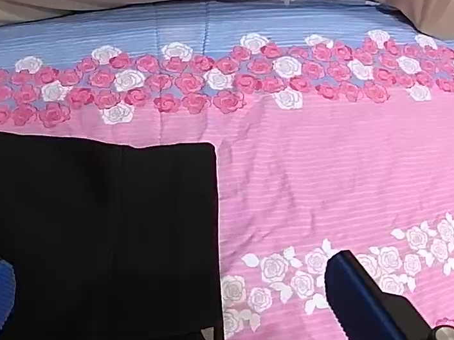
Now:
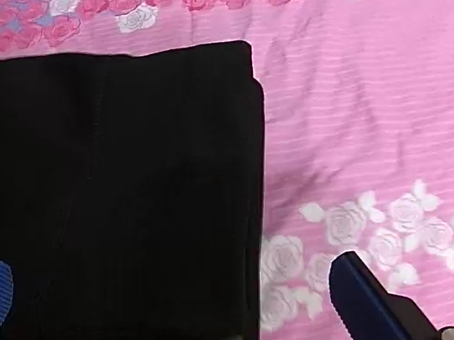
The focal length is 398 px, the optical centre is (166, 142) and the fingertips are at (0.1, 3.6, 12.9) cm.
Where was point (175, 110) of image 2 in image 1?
[167, 188]
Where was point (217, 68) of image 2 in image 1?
[195, 161]
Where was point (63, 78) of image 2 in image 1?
[75, 159]
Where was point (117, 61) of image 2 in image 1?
[123, 150]
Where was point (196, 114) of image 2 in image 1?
[182, 191]
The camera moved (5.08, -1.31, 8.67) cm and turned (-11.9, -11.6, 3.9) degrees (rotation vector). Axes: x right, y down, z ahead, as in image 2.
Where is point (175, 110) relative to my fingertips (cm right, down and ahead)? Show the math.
In image 1: (167, 188)
Lens distortion: small
With the camera's turn undone = (167, 188) rotated by (11.9, 11.6, -3.9) degrees = (249, 102)
Shift in x = 249 - 175 = 74 px
Pixels from centre = 249 - 166 = 83 px
Depth = (focal length · move right - pixels from centre · move ahead) / shift = (398 · 5.08 - 83 · 8.67) / 74 = (2021.84 - 719.61) / 74 = 1302.23 / 74 = 17.6 cm
Right of the camera = (x - centre x) · depth / focal length = (175 - 166) · 17.6 / 398 = 0.4 cm
Down from the camera = (y - centre y) · depth / focal length = (110 - 142) · 17.6 / 398 = -1.4 cm
From the fingertips = (right, down, depth) - fingertips = (0.4, -1.4, 17.6) - (0.1, 3.6, 12.9) = (0.3, -5.0, 4.7) cm
Between the fingers? no
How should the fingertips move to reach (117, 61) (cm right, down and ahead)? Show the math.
In image 1: (123, 150)
Lens distortion: small
With the camera's turn undone = (123, 150) rotated by (11.9, 11.6, -3.9) degrees = (202, 66)
Shift in x = 202 - 117 = 85 px
Pixels from centre = 202 - 166 = 36 px
Depth = (focal length · move right - pixels from centre · move ahead) / shift = (398 · 5.08 - 36 · 8.67) / 85 = (2021.84 - 312.12) / 85 = 1709.72 / 85 = 20.1 cm
Right of the camera = (x - centre x) · depth / focal length = (117 - 166) · 20.1 / 398 = -2.5 cm
Down from the camera = (y - centre y) · depth / focal length = (61 - 142) · 20.1 / 398 = -4.1 cm
From the fingertips = (right, down, depth) - fingertips = (-2.5, -4.1, 20.1) - (0.1, 3.6, 12.9) = (-2.6, -7.7, 7.2) cm
Between the fingers? no
